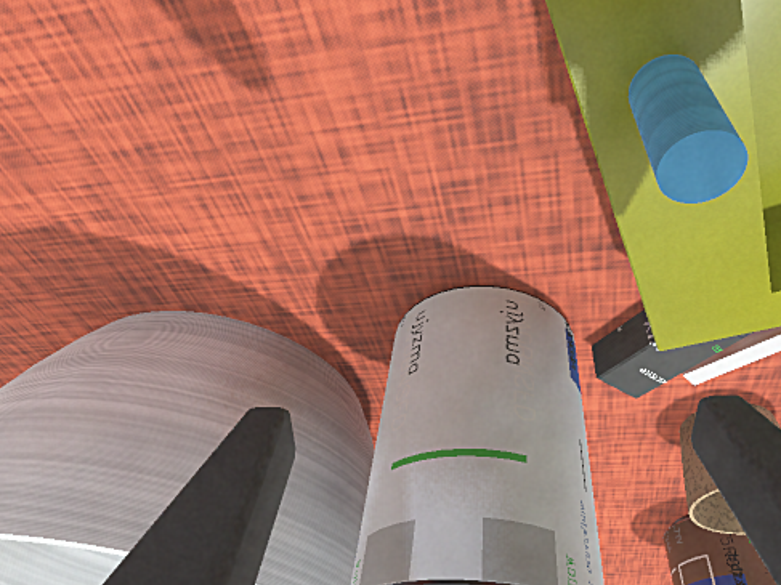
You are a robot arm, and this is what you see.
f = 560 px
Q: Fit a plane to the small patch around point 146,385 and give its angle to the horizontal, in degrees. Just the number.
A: 77
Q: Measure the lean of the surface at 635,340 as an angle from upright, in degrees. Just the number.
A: 0
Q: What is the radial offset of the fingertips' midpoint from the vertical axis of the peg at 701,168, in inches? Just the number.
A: 2.0
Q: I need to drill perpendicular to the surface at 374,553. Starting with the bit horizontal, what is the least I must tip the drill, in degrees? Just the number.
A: 0
